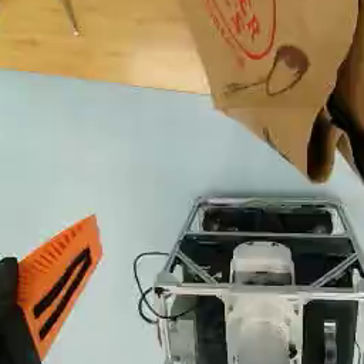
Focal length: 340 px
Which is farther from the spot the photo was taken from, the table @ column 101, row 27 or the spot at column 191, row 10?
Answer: the table @ column 101, row 27
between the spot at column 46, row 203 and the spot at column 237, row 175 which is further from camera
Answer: the spot at column 46, row 203
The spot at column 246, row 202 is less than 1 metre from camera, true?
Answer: no
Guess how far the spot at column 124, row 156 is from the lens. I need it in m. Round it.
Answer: 1.4 metres
